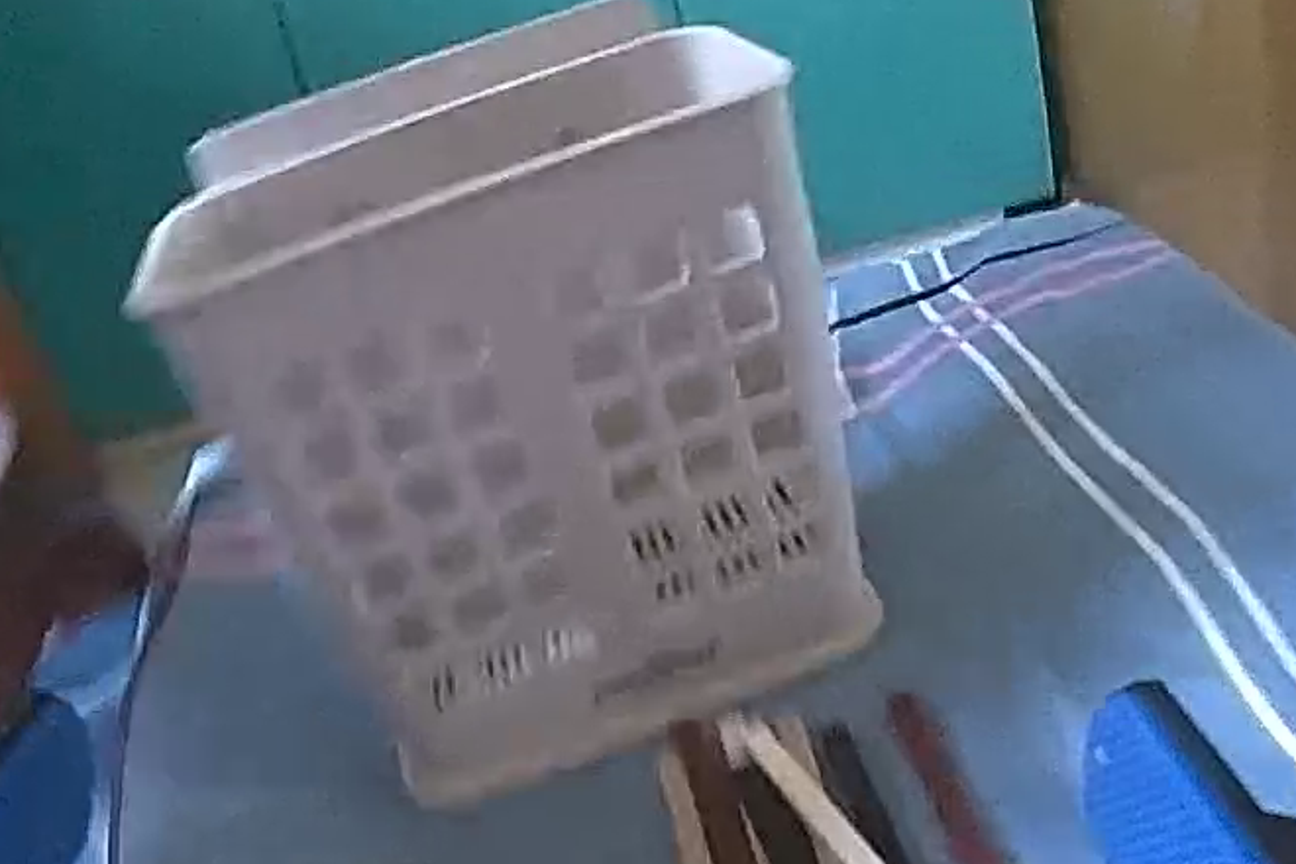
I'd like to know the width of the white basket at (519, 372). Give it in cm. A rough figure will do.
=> About 12 cm.
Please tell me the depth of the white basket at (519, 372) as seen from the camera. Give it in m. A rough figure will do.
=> About 0.24 m from the camera.
